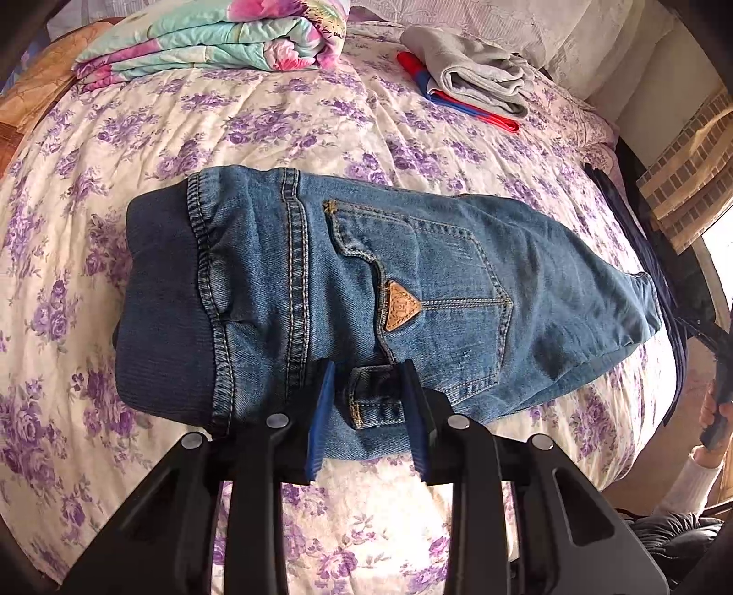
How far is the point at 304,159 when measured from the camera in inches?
7.64

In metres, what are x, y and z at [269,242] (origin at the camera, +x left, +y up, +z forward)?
(0.040, 0.024, 0.112)

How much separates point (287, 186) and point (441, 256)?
0.092 meters

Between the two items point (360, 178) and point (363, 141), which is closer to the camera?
point (360, 178)

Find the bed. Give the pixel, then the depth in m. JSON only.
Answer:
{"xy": [275, 124], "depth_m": 0.206}

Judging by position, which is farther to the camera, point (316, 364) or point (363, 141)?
point (363, 141)

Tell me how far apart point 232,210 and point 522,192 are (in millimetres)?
343

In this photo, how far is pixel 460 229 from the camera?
17.0 cm

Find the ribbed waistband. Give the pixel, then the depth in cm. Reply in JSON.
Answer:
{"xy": [165, 293], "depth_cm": 9.9}

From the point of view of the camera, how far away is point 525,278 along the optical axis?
0.583 feet

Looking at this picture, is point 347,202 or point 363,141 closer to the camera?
point 347,202

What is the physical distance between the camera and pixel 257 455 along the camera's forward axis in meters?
0.060

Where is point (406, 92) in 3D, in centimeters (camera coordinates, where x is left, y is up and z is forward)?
(-6.2, 30.7, 33.0)

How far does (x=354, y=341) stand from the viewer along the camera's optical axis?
0.118m

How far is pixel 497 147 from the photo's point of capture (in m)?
0.342

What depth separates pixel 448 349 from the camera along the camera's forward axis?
0.459 ft

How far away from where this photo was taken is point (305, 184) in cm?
13.6

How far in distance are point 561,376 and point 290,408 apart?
203 millimetres

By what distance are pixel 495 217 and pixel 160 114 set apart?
0.327m
